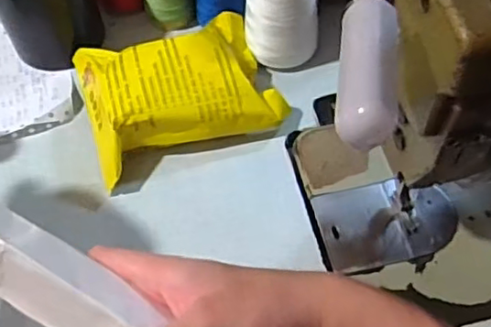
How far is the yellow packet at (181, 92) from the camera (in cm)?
48.3
